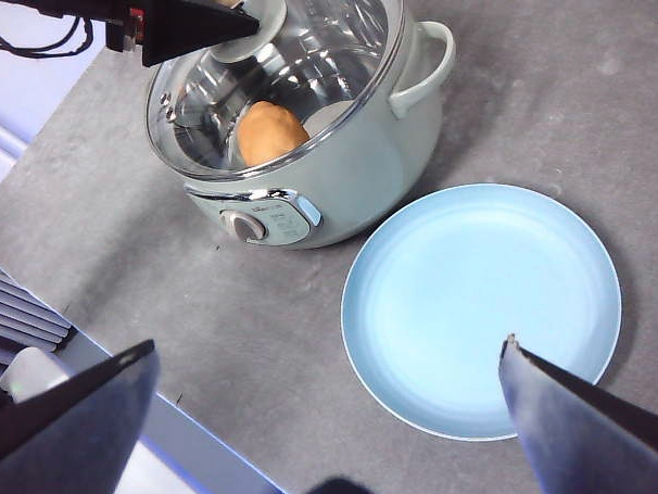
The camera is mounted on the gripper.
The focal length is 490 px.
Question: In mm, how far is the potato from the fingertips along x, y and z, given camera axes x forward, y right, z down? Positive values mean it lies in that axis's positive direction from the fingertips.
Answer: (279, -51, -134)

